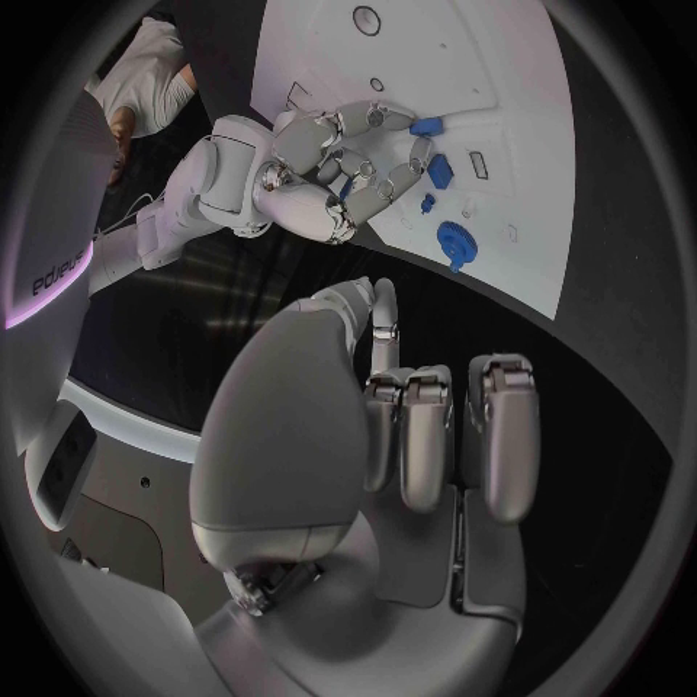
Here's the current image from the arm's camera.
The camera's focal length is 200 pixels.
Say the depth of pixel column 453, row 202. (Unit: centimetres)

18.0 centimetres

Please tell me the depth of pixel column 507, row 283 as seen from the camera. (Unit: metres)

0.216 metres

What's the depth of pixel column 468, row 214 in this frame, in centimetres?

16.4 centimetres

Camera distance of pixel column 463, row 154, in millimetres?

116 millimetres

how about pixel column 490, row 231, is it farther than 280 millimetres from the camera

no

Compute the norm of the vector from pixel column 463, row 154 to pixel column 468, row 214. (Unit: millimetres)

58 millimetres

